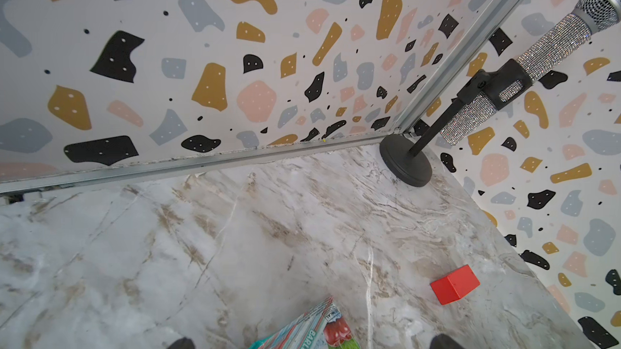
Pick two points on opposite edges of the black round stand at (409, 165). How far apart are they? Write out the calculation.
Actual size ~ 10.5 cm
Edges: (384, 137), (426, 183)
Size in the image = sqrt((426 - 384)**2 + (183 - 137)**2) = 62 px
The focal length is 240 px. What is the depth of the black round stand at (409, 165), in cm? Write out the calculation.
Distance = focal length * actual size / size in the image = 240 * 10.5 / 62 = 40.6 cm
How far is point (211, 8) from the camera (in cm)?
21.2
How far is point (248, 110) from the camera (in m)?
0.316
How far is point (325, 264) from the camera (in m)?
0.265
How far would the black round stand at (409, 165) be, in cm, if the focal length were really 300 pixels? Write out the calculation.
Distance = focal length * actual size / size in the image = 300 * 10.5 / 62 = 50.8 cm
